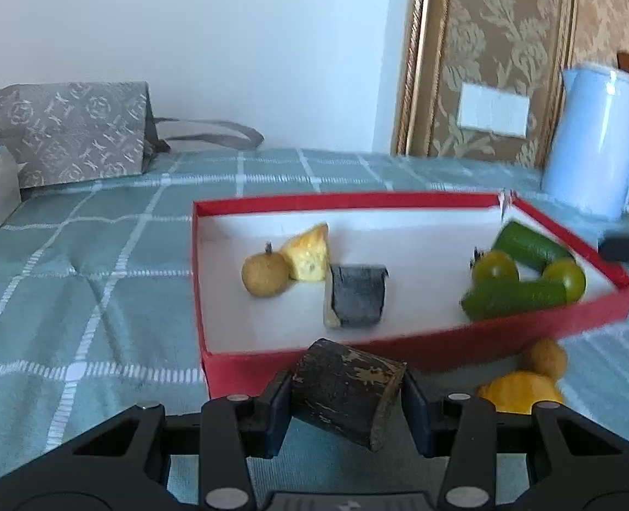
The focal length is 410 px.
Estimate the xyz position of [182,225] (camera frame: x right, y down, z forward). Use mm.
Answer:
(-120, -28, 360)

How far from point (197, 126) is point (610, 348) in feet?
1.980

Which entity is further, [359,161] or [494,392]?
[359,161]

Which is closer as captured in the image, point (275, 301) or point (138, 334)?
point (138, 334)

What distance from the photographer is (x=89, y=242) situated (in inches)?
12.55

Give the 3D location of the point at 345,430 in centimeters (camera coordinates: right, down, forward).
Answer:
(1.0, 5.7, 12.4)

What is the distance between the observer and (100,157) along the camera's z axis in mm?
446

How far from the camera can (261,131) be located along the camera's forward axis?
30.72 inches

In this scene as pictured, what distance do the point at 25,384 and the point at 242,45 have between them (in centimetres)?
70.2

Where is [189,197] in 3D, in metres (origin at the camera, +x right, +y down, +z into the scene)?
(-0.135, -0.063, 0.426)

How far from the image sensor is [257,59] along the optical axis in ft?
2.354

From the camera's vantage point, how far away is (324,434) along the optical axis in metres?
0.170

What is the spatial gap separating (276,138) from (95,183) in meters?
0.417

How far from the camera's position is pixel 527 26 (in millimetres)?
678

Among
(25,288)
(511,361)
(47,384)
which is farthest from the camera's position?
(25,288)

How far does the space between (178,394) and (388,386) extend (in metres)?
0.110

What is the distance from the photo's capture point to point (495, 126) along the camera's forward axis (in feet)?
2.514

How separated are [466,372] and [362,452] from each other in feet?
0.264

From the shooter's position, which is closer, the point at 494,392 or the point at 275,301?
the point at 494,392

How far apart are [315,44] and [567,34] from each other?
1.854ft

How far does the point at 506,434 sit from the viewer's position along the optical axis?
0.085 meters

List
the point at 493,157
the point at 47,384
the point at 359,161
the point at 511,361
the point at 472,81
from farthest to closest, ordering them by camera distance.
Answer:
the point at 493,157 > the point at 472,81 > the point at 359,161 > the point at 511,361 > the point at 47,384

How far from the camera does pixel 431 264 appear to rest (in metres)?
0.315
